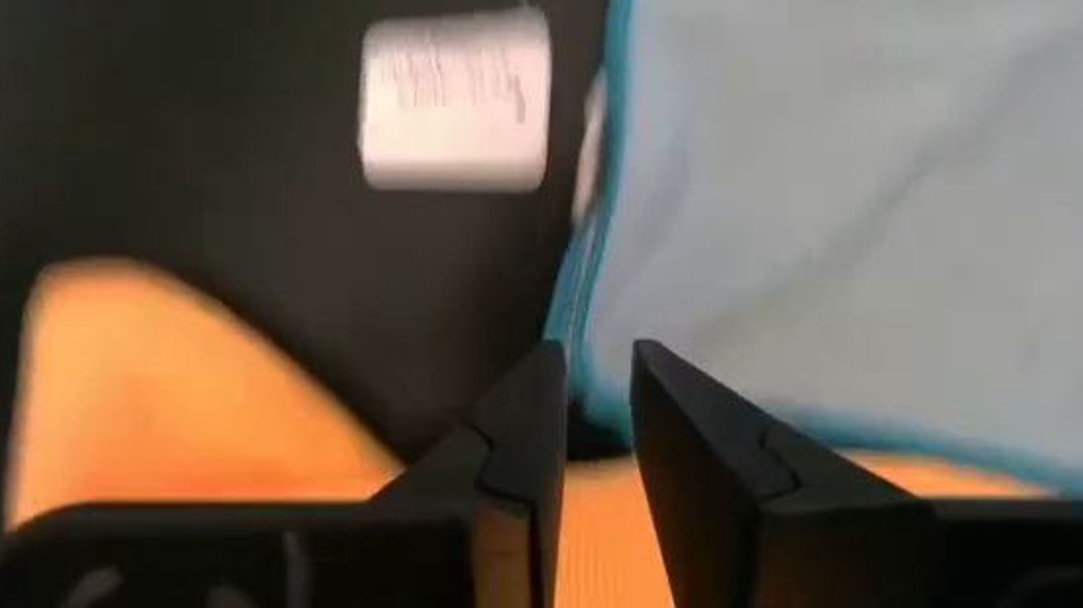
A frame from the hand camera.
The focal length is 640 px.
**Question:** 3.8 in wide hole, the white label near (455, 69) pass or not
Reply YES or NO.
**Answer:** YES

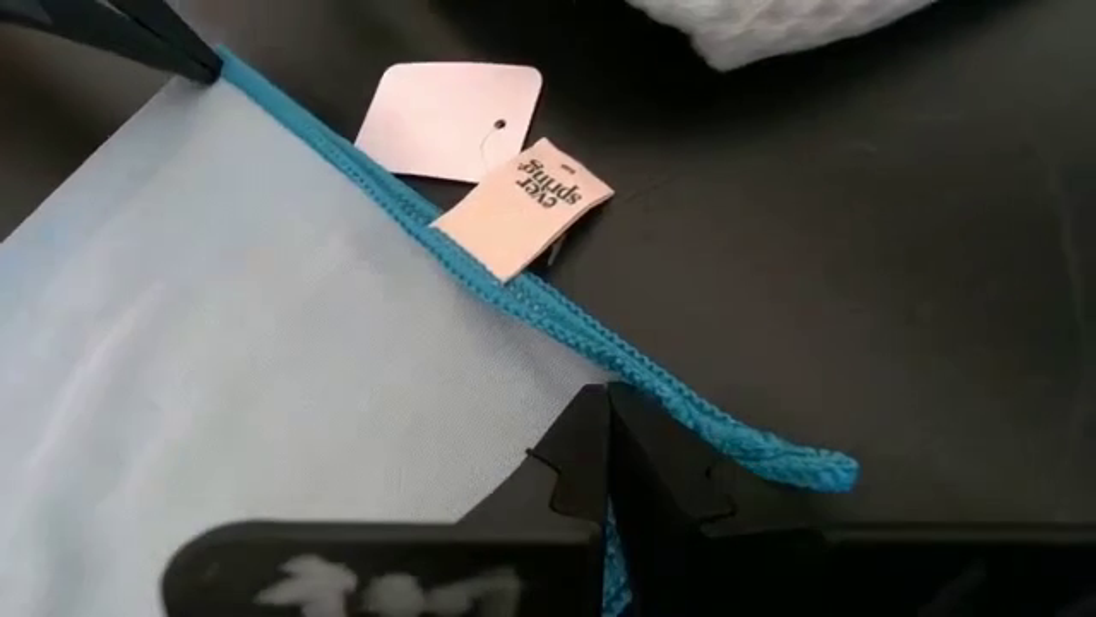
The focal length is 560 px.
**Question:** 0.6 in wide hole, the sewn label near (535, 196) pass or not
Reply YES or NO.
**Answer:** NO

